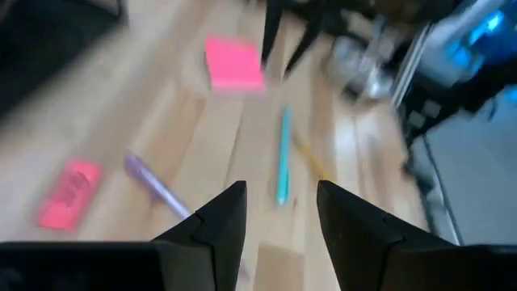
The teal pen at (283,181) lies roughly 7 inches from the fingertips.
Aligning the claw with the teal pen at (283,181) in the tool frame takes 1 inch to the right and 3 inches down.
